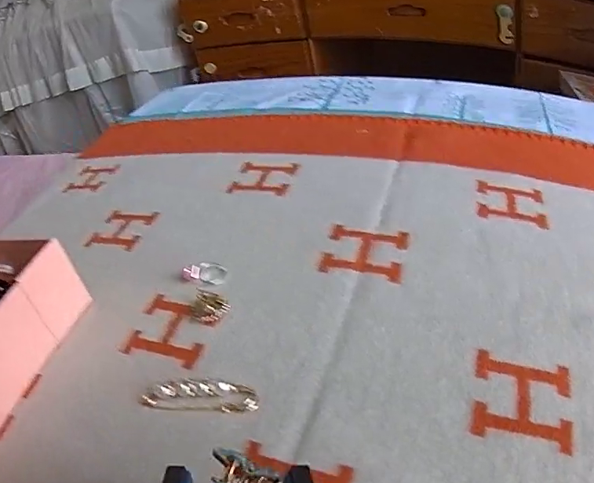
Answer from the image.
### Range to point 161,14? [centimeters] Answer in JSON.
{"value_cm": 125.0}

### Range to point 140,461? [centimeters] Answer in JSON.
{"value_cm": 17.8}

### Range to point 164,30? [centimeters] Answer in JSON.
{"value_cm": 127.0}

